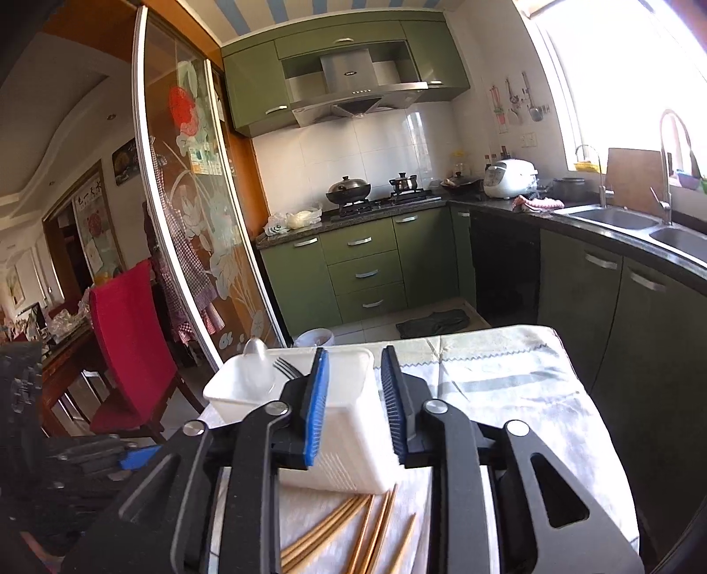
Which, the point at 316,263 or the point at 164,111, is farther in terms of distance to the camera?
the point at 316,263

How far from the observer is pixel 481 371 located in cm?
35.1

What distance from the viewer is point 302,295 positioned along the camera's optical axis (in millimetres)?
1807

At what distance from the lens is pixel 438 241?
171.6cm

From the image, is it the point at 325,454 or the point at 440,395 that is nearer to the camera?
the point at 325,454

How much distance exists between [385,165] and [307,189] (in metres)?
0.661

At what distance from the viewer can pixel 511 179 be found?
115.9cm

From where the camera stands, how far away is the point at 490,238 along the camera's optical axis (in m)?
1.207

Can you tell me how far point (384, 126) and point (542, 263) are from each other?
1698mm

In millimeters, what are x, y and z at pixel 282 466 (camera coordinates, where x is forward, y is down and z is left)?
(67, 51, 20)

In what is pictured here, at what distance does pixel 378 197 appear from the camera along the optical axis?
210.3 cm

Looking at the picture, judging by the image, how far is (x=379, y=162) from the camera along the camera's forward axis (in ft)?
6.603

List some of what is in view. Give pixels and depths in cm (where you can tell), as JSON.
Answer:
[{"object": "holder", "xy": [349, 437], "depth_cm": 17.2}, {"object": "wok", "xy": [349, 190], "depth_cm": 172.8}, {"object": "red chair", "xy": [128, 335], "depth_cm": 78.6}, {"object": "sink counter", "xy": [632, 220]}]

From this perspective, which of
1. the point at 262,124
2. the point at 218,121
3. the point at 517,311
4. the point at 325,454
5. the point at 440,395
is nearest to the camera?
the point at 325,454

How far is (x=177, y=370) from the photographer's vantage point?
1.148 m

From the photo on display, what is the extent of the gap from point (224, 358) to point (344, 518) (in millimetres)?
960

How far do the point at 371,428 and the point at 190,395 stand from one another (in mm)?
1409

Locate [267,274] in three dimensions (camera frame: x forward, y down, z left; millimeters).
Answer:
(1737, -115, 548)
